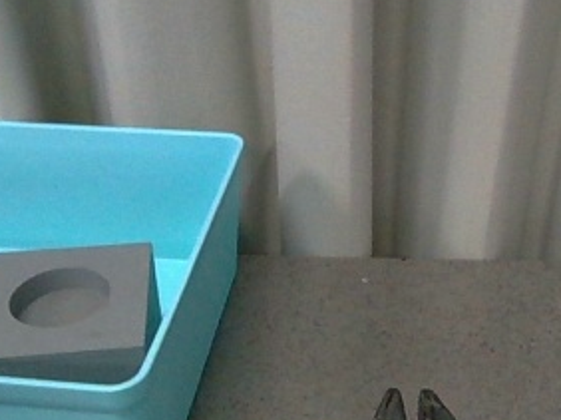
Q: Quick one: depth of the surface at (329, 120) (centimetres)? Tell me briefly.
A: 52.7 centimeters or so.
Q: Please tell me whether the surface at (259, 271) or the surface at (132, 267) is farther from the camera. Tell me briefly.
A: I think the surface at (259, 271).
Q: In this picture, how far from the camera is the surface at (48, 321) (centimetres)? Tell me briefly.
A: 40.9 centimeters from the camera.
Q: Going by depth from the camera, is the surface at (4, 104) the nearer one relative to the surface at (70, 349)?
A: no
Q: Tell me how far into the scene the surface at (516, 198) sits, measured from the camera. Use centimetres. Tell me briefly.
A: Roughly 56.1 centimeters.
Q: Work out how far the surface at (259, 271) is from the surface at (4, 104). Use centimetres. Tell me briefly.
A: Somewhere around 20.6 centimeters.
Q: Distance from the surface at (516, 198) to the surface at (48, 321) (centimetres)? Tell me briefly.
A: About 33.1 centimeters, straight-line.
